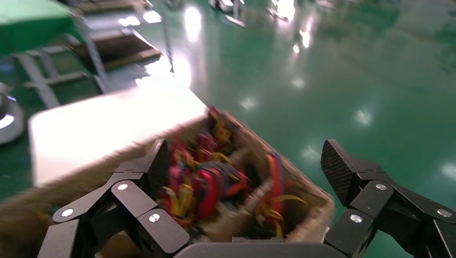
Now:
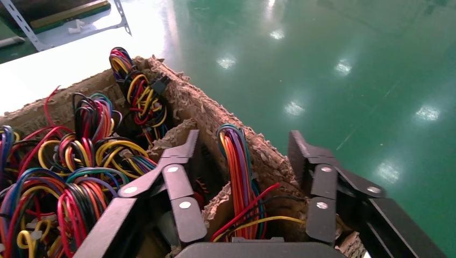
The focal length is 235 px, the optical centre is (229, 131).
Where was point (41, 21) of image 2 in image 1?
[108, 63]
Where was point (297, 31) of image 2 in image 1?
[316, 81]
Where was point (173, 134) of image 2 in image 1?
[238, 155]
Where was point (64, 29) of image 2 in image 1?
[125, 70]
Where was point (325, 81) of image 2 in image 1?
[340, 127]
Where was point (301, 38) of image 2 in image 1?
[320, 87]
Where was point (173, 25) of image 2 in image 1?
[206, 69]
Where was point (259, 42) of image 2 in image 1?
[282, 88]
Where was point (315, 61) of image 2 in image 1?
[332, 108]
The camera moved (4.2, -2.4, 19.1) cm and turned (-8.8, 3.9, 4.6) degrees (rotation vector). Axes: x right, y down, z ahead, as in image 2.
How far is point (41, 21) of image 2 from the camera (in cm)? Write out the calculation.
In image 1: (108, 63)
Lens distortion: small
Corrected for the turn = (108, 63) rotated by (8.8, -3.9, -4.6) degrees = (72, 30)
Parallax in x = 72 − 41 = 31 px
Pixels from centre = 72 − 229 = -157 px
Depth = (focal length × move right − pixels from centre × move ahead) ÷ parallax = (235 × 4.2 − (-157) × 19.1) ÷ 31 = (987 − (-2998.7)) ÷ 31 = 3985.7 ÷ 31 = 128.6 cm
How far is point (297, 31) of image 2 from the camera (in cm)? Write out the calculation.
In image 1: (316, 81)
Lens distortion: small
Corrected for the turn = (316, 81) rotated by (8.8, -3.9, -4.6) degrees = (296, 37)
Parallax in y = 37 − 31 = 6 px, too small to triangulate
Estimated depth ≈ 211.2 cm
